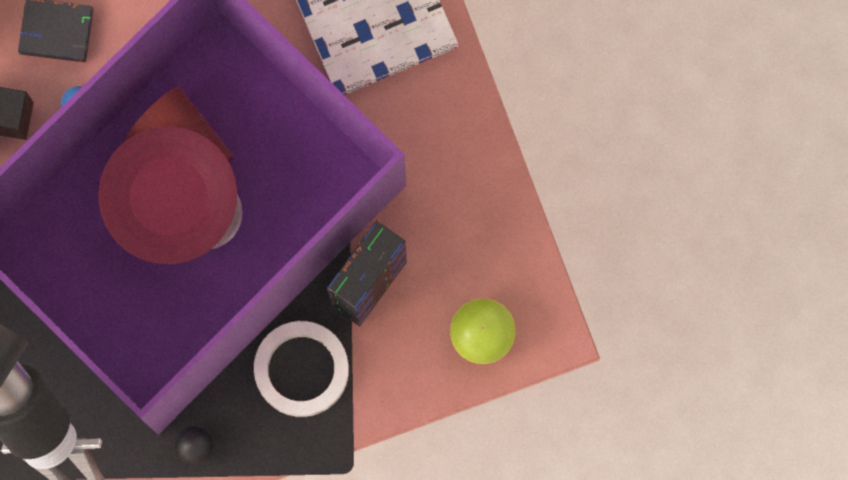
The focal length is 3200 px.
Can you tell how far the box near (368, 273) is from the camera?
About 347 cm
How far is the plate near (167, 195) from where the picture was taken?
About 356 cm
Please estimate how far the plate near (167, 195) lies from the box near (368, 273).
About 26 cm
Estimate the camera's range to point (217, 303).
About 364 cm
Tell me the distance from the viewpoint to point (474, 306).
About 358 cm
So how far away from us is point (350, 204) in this picture?
About 344 cm
